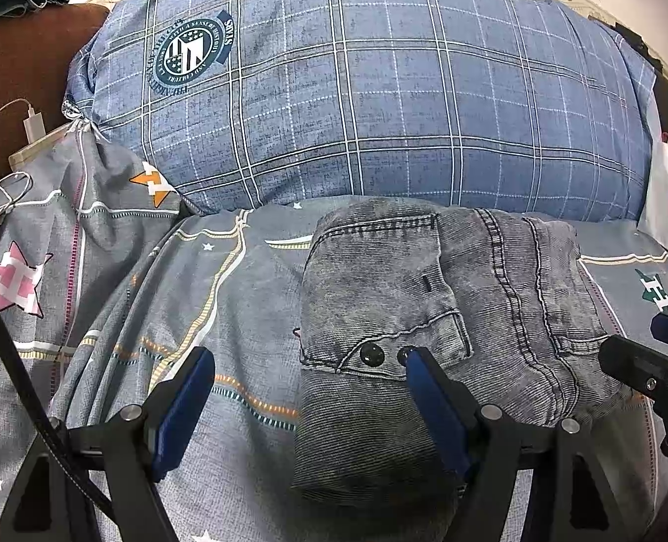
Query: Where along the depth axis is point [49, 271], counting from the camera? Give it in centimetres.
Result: 21.3 centimetres
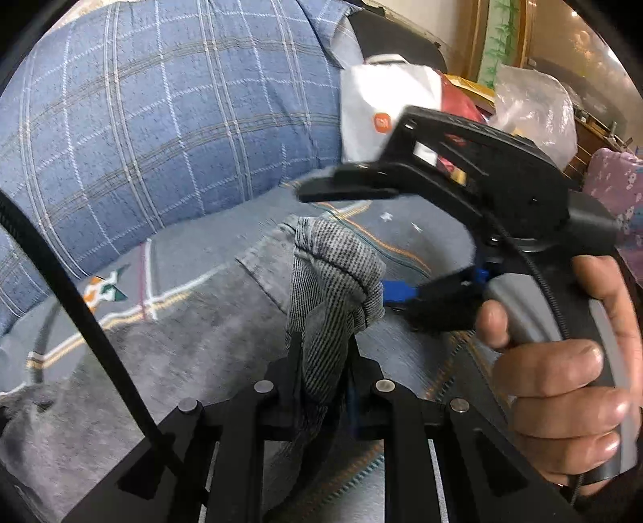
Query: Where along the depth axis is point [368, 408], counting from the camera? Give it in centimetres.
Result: 6.9 centimetres
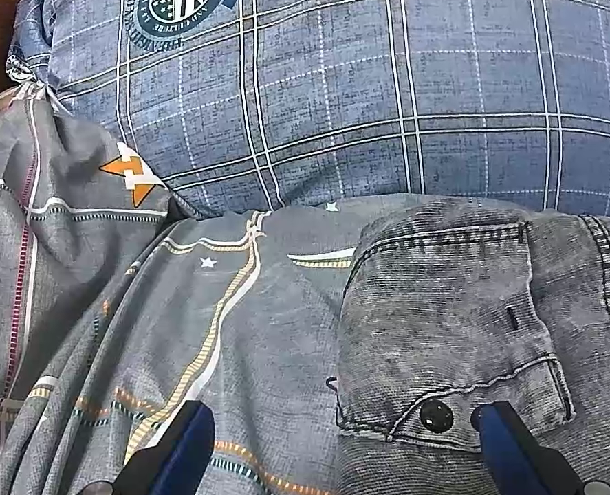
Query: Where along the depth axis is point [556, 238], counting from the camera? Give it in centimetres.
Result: 20.2 centimetres
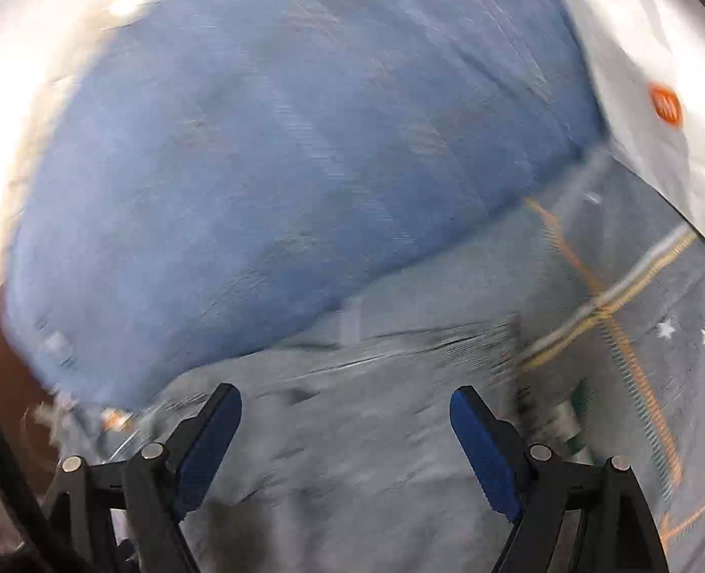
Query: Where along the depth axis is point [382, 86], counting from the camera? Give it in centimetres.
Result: 25.1 centimetres
